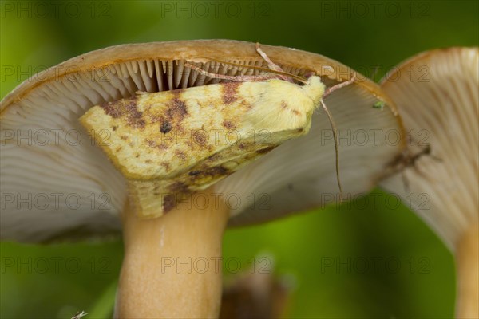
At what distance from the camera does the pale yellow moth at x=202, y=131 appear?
approx. 7.5 cm
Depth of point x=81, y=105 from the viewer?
approx. 7.9 cm
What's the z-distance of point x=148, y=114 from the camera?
approx. 7.5 cm
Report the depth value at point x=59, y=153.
approx. 8.7 cm
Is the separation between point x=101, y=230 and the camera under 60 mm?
nope
